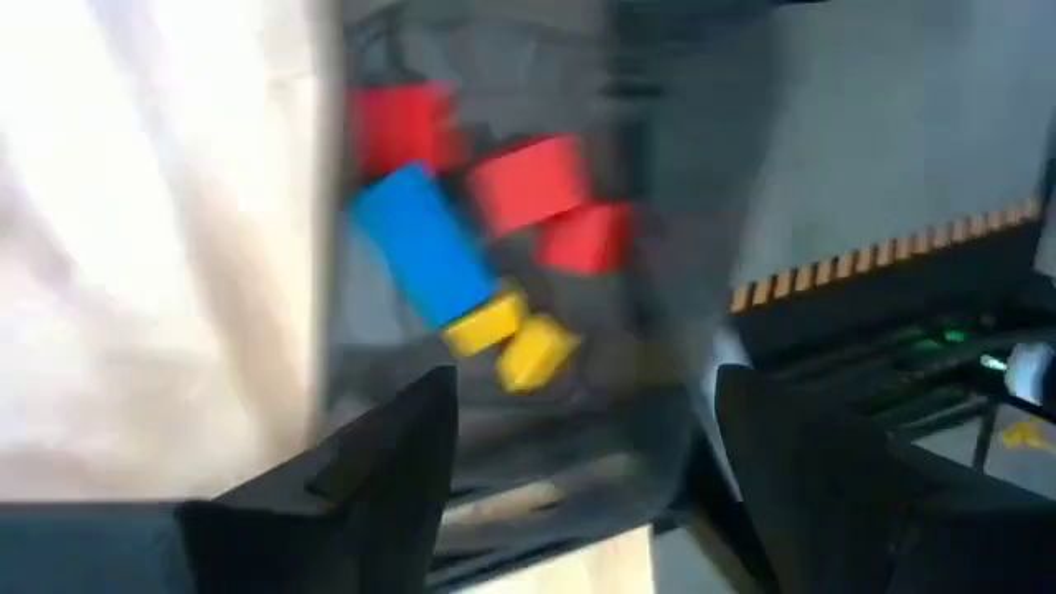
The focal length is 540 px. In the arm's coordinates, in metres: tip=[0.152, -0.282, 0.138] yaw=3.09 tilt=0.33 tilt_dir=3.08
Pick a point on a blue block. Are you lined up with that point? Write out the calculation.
Blue block: pixel (401, 213)
Spot straight below the gripper: (457, 247)
Offset right in the image ≈ -0.022 m
Offset up in the image ≈ 0.015 m
Image right, in the arm's axes = (cos(yaw), sin(yaw)) = (cos(3.09), sin(3.09)) = (-0.999, 0.052)
Image up, in the arm's axes = (-sin(yaw), cos(yaw)) = (-0.052, -0.999)
Move = offset right × image right + offset up × image up = -0.022 × (-0.999, 0.052) + 0.015 × (-0.052, -0.999) = (0.021, -0.016) m
Target = tip + move = (0.152, -0.282) + (0.021, -0.016) = (0.173, -0.298) m
Distance to move = √(0.021² + (-0.016)²) = 0.026 m
Lined up (within 0.02 m)? 0.026 ≥ 0.02, so no
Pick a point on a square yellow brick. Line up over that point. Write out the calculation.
Square yellow brick: pixel (545, 344)
Spot straight below the gripper: (457, 247)
Offset right in the image ≈ 0.039 m
Offset up in the image ≈ -0.050 m
Image right, in the arm's axes = (cos(yaw), sin(yaw)) = (cos(3.09), sin(3.09)) = (-0.999, 0.052)
Image up, in the arm's axes = (-sin(yaw), cos(yaw)) = (-0.052, -0.999)
Move = offset right × image right + offset up × image up = 0.039 × (-0.999, 0.052) + (-0.050) × (-0.052, -0.999) = (-0.036, 0.052) m
Target = tip + move = (0.152, -0.282) + (-0.036, 0.052) = (0.116, -0.230) m
Distance to move = √((-0.036)² + 0.052²) = 0.063 m
Lined up already (within 0.02 m)? 0.063 ≥ 0.02, so no
